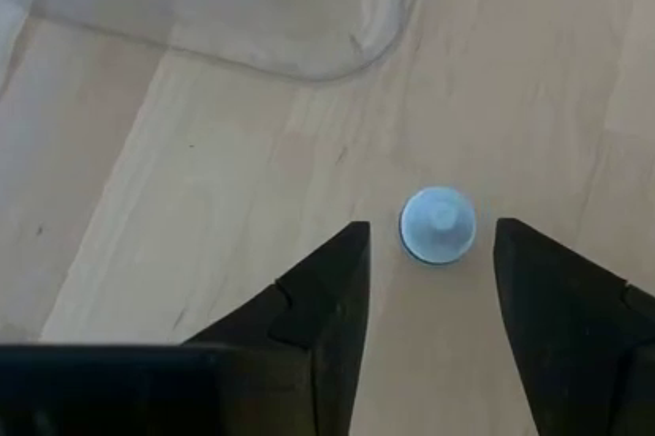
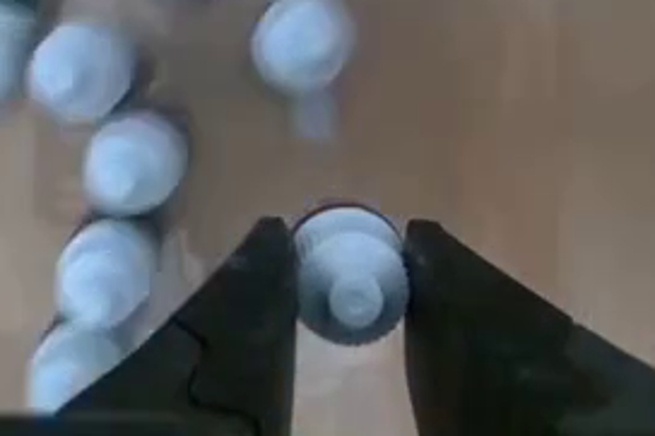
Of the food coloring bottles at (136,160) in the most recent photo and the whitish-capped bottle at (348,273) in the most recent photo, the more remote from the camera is the food coloring bottles.
